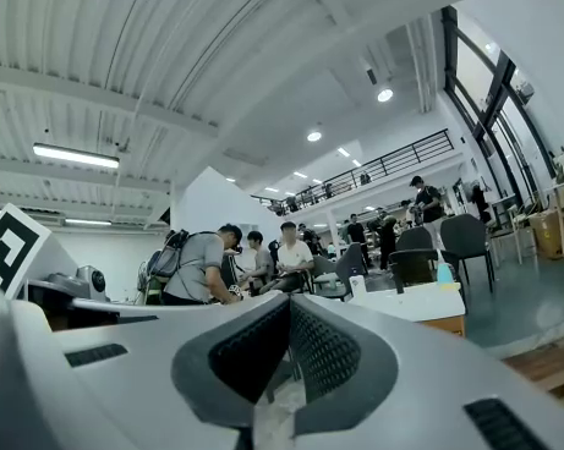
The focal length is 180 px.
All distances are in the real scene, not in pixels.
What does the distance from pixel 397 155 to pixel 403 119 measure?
136.3 centimetres

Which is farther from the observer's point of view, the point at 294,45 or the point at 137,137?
the point at 137,137

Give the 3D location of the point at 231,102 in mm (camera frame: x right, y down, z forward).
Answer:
(-588, -1374, 1791)

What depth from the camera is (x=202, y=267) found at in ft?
4.25

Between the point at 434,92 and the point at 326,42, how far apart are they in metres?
5.54

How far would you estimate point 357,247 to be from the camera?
1587 millimetres

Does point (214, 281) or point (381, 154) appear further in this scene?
point (381, 154)

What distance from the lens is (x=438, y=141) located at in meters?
4.38

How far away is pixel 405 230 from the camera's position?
191.7 centimetres

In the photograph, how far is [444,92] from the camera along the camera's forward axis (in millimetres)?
3410

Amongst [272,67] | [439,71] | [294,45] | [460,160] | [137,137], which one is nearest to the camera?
[294,45]

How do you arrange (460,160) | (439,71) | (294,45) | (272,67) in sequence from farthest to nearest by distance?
(460,160) > (439,71) > (272,67) > (294,45)

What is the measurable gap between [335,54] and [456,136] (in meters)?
5.43

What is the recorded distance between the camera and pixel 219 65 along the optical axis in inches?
51.48

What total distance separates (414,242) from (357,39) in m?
2.13

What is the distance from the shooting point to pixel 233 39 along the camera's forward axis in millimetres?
1084

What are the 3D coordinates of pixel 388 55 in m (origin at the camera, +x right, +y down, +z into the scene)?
(2.720, -4.338, 3.154)

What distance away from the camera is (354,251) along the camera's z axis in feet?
4.98

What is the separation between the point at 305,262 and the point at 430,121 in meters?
6.39

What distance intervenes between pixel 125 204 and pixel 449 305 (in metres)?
5.54

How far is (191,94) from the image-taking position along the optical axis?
1558 mm

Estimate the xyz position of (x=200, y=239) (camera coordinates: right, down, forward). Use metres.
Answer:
(-0.626, 0.114, 1.362)

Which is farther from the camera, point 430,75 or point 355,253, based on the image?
point 430,75
